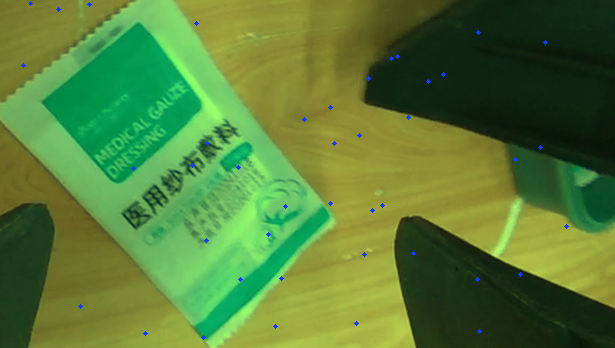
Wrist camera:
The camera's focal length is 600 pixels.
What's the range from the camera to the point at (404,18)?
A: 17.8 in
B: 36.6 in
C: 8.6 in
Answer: C
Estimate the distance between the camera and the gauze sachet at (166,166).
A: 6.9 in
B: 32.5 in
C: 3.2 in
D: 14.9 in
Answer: A
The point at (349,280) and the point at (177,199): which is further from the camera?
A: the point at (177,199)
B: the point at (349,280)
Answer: B
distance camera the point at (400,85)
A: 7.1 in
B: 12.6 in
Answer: A
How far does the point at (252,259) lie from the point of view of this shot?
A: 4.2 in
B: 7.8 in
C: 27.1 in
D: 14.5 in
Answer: B
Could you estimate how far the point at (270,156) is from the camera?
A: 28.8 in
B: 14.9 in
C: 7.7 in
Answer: C
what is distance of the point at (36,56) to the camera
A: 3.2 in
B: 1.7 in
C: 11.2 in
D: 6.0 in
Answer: D
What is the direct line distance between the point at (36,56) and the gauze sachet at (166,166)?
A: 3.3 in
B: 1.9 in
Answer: B
